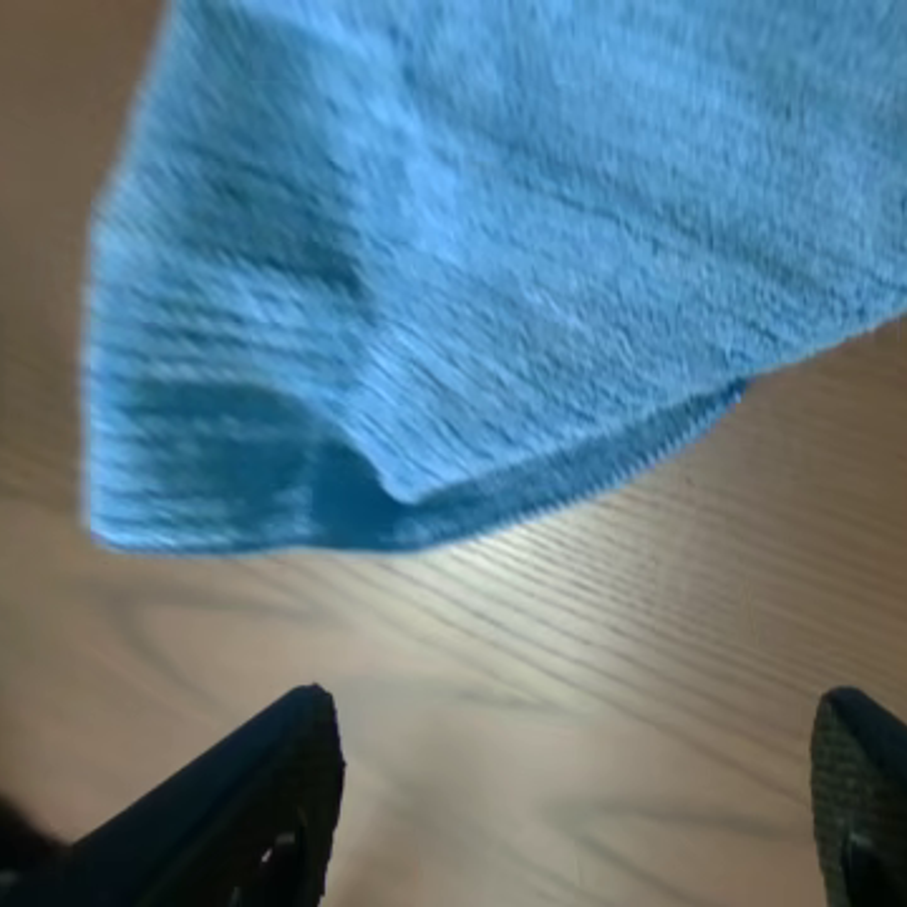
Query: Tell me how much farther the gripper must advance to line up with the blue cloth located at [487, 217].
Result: 135 millimeters
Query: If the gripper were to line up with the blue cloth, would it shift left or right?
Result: left
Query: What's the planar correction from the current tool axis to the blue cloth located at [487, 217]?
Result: 20 millimeters to the left, 39 millimeters up
